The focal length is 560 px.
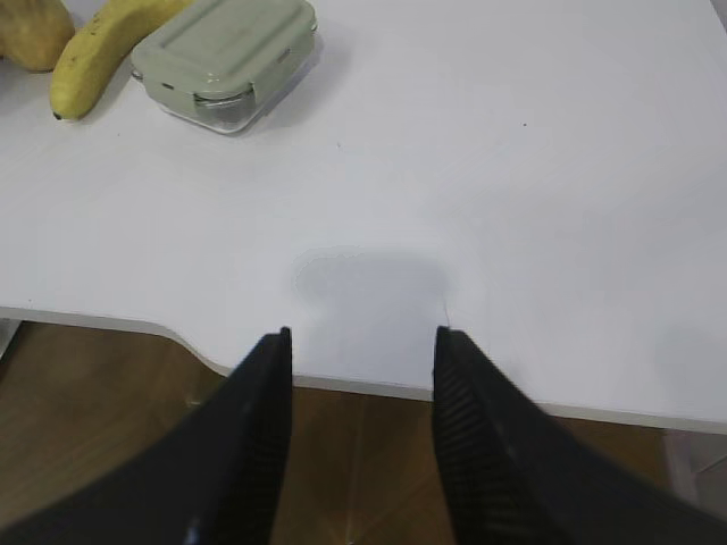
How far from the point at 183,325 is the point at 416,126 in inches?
9.61

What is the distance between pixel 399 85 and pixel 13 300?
34.0cm

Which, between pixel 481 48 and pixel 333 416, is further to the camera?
pixel 333 416

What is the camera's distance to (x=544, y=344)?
34.7 centimetres

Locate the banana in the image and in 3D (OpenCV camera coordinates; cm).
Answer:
(103, 44), at (-22.0, -17.4, 47.2)

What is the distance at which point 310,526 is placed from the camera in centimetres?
104.2

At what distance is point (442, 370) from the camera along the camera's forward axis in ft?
0.360

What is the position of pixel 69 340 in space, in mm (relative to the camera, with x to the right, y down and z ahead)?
(-666, 199, 1264)

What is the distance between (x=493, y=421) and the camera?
82mm

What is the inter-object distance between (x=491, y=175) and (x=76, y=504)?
1.311ft

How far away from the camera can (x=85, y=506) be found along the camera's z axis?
0.205 ft

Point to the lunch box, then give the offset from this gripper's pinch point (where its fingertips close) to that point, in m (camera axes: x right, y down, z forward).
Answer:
(223, 55), offset (-0.105, -0.172, 0.296)

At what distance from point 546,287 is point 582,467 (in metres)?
0.315

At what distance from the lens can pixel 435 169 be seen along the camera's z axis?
1.425ft

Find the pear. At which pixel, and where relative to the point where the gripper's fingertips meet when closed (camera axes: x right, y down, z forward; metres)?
(33, 27), offset (-0.271, -0.209, 0.338)

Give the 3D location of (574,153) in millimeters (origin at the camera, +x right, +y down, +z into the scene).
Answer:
(166, -78, 447)

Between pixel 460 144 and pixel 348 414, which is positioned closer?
pixel 460 144

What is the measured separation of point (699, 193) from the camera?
0.423 meters

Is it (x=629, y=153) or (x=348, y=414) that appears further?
(x=348, y=414)

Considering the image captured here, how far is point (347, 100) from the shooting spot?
0.482 m
